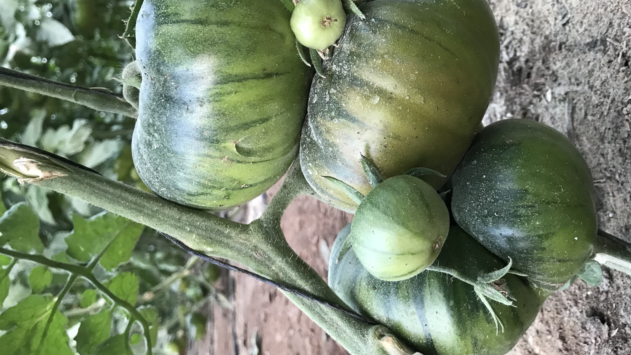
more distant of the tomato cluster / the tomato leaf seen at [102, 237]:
tomato leaf
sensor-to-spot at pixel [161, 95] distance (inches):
9.0
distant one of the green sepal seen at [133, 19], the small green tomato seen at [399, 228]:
green sepal
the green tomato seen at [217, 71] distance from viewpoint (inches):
8.7
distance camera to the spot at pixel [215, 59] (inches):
8.7
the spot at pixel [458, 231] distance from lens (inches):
10.1
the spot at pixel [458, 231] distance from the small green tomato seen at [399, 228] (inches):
2.5
